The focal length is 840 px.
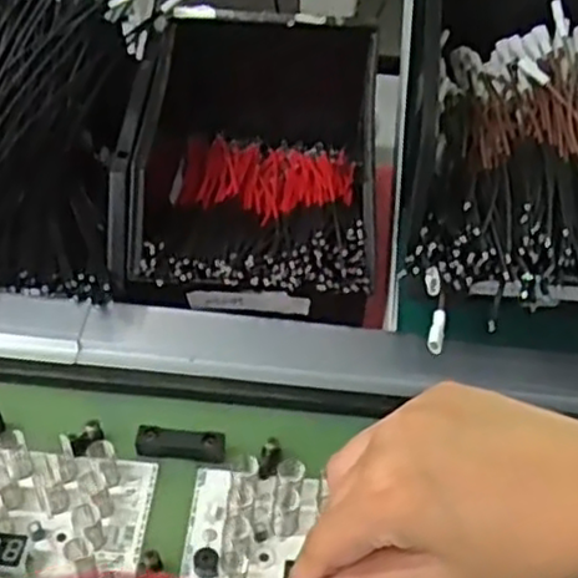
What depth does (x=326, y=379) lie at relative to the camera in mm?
479

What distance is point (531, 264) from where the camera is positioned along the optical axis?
0.438 meters

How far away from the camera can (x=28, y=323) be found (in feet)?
1.598

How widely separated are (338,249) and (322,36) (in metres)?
0.209

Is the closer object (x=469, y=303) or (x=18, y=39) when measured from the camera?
(x=469, y=303)

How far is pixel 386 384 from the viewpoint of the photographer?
47.5 cm

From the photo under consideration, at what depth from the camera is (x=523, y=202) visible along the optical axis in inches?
17.90

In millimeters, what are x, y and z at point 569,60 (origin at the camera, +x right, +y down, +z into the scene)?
(185, -150, 565)

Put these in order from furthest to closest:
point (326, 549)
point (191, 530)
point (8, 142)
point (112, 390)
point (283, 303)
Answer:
point (8, 142) → point (283, 303) → point (112, 390) → point (191, 530) → point (326, 549)

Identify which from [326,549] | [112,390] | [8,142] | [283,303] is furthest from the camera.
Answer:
[8,142]

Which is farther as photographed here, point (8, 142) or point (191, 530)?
point (8, 142)

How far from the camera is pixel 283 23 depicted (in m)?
0.660

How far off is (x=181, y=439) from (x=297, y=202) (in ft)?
0.819

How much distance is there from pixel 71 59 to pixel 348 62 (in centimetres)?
20.7

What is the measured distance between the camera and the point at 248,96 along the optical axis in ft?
2.304

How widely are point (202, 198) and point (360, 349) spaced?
201 mm

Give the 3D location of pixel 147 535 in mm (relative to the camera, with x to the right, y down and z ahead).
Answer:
(-70, 121, 404)

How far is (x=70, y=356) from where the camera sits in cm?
47.5

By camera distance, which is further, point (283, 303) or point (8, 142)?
point (8, 142)

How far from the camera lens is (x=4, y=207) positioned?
0.596m

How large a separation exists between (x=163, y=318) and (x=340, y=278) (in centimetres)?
11.1

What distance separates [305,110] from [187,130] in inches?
3.86

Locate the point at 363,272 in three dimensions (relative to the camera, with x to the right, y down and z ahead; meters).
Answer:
(0.046, -0.010, 0.520)
